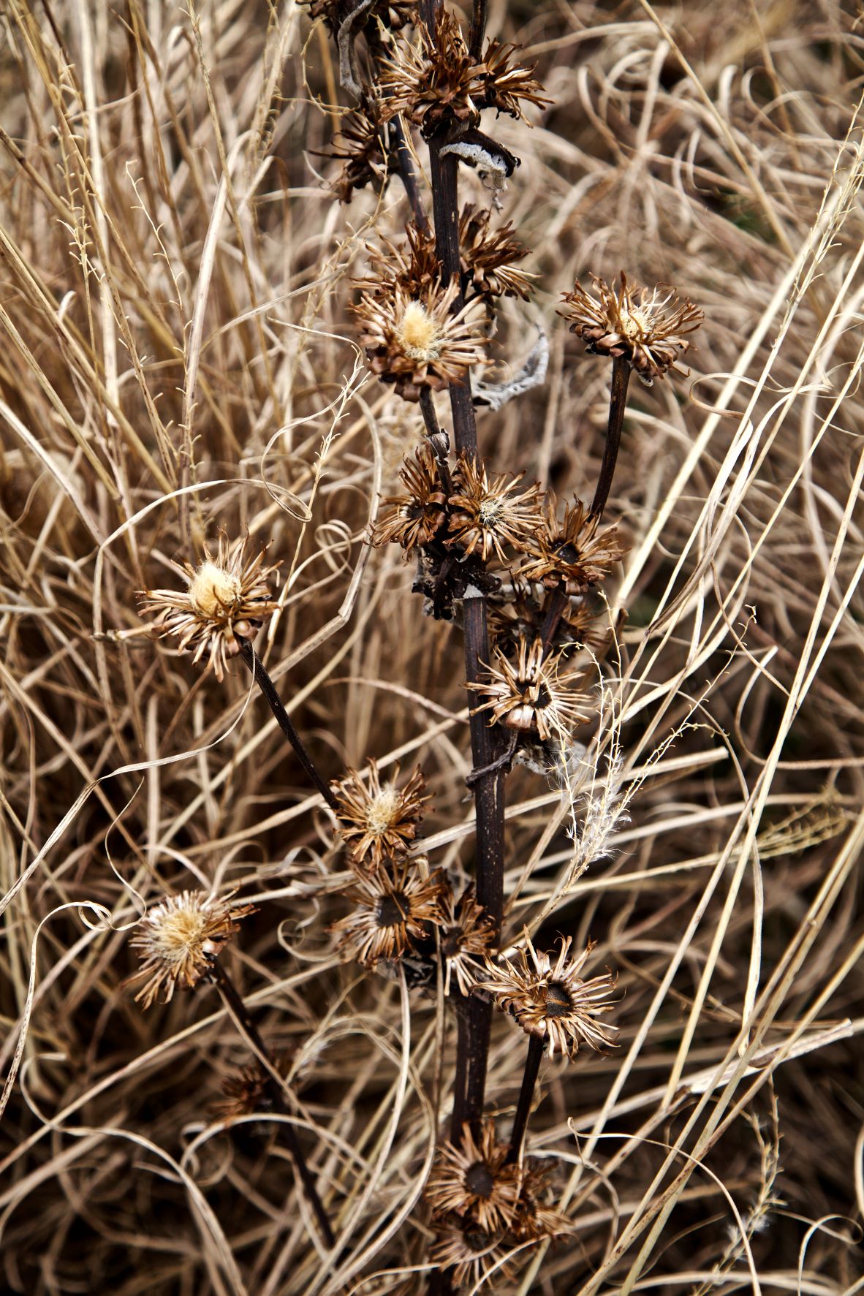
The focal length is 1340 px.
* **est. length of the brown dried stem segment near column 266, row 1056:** 5.5 cm
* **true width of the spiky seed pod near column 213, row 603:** 2.0 cm
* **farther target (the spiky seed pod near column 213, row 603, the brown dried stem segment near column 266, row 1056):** the brown dried stem segment
